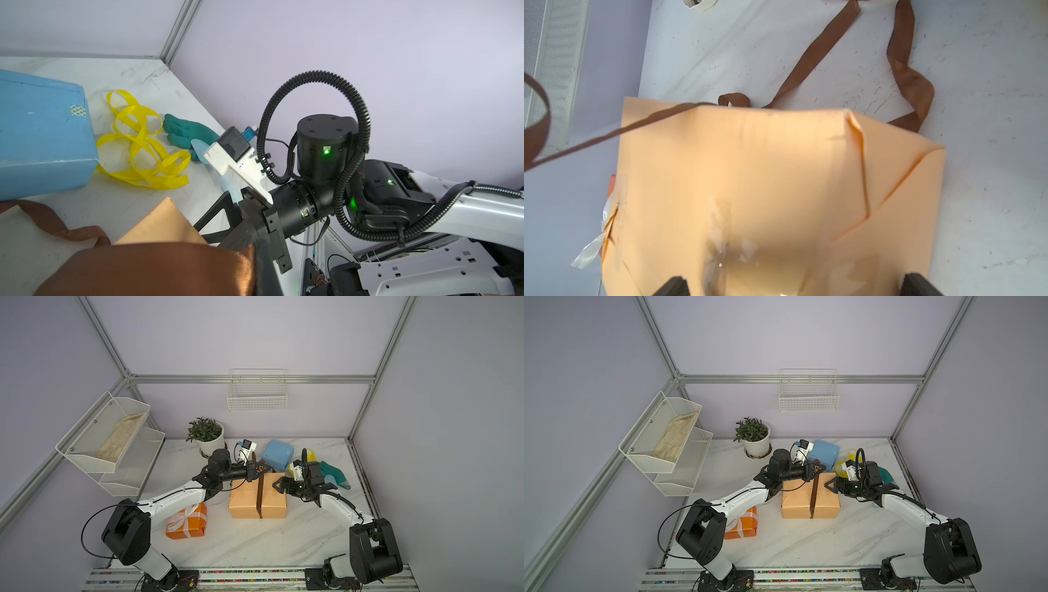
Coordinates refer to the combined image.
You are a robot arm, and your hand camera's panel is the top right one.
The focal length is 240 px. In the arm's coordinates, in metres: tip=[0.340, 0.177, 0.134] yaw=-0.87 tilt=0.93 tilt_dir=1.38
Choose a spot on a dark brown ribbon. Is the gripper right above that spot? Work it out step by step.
Dark brown ribbon: at (825, 44)
Where the gripper would land: (896, 248)
Gap right in the image ≈ -0.052 m
Gap up in the image ≈ 0.177 m
Image right, in the arm's axes = (cos(yaw), sin(yaw)) = (cos(-0.87), sin(-0.87)) = (0.645, -0.764)
Image up, in the arm's axes = (-sin(yaw), cos(yaw)) = (0.764, 0.645)
Move = gap right × image right + gap up × image up = -0.052 × (0.645, -0.764) + 0.177 × (0.764, 0.645) = (0.102, 0.154) m
Target = tip + move = (0.340, 0.177) + (0.102, 0.154) = (0.442, 0.331) m
Length of the move = √(0.102² + 0.154²) = 0.185 m
Lined up (within 0.02 m)? 0.185 ≥ 0.02, so no
